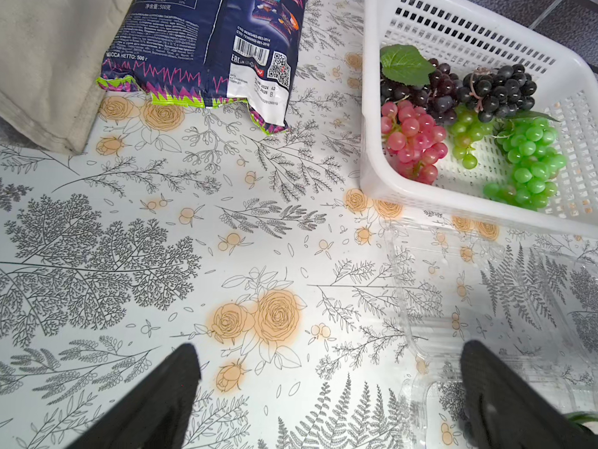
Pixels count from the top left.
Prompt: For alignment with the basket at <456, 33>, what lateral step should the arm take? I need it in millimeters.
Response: Right: 173 mm.

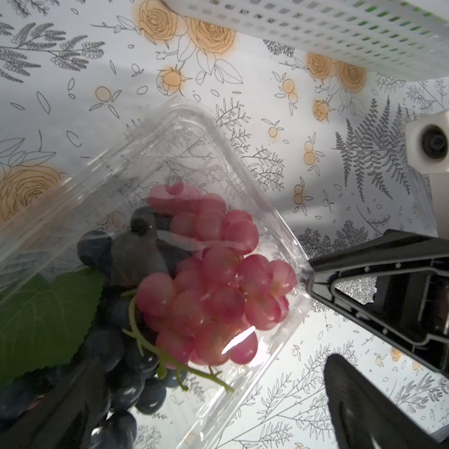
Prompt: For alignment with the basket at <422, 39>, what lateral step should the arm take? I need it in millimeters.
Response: Right: 149 mm.

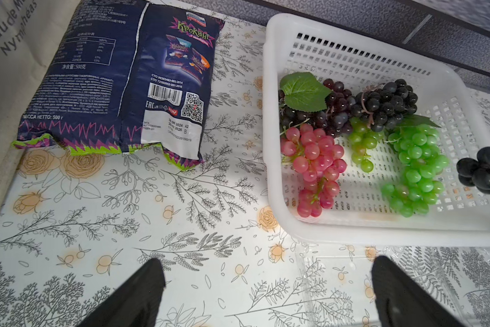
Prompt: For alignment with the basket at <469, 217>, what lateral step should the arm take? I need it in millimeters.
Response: Right: 295 mm.

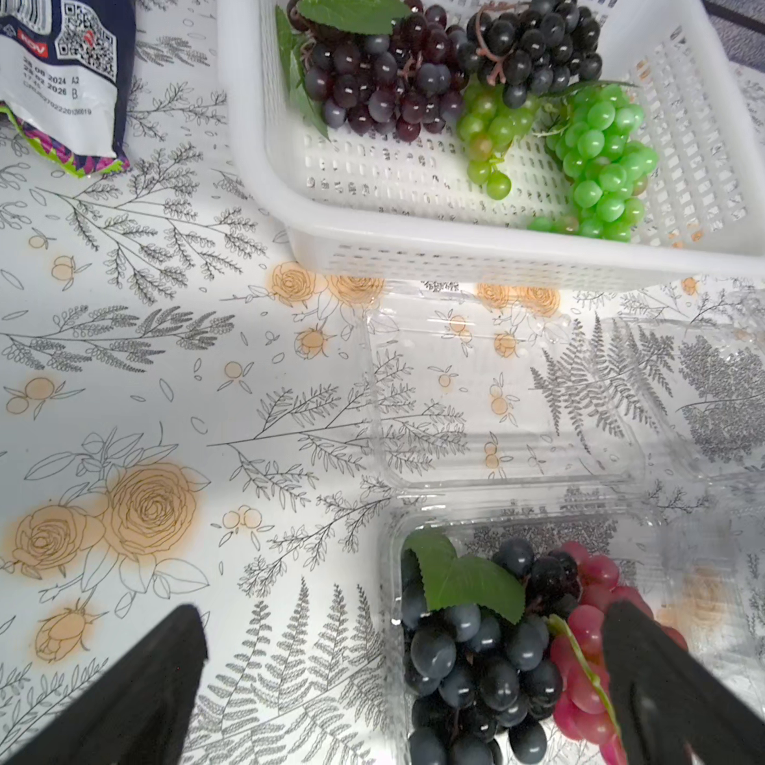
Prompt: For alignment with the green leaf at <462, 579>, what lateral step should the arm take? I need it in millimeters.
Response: Right: 30 mm.

